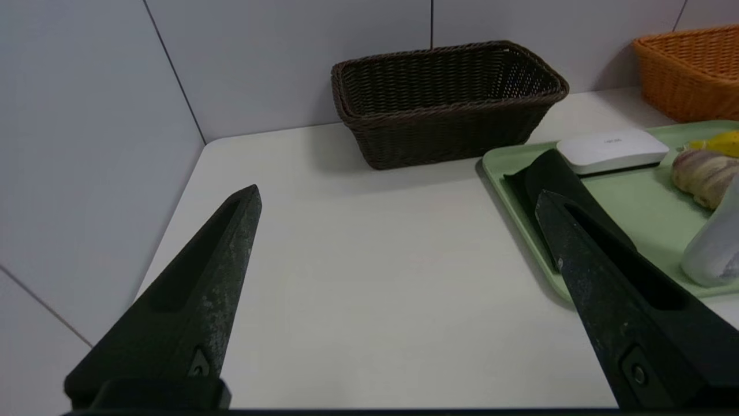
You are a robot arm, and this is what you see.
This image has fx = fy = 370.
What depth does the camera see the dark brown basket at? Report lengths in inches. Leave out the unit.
24.2
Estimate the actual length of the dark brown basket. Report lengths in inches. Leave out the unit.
11.2
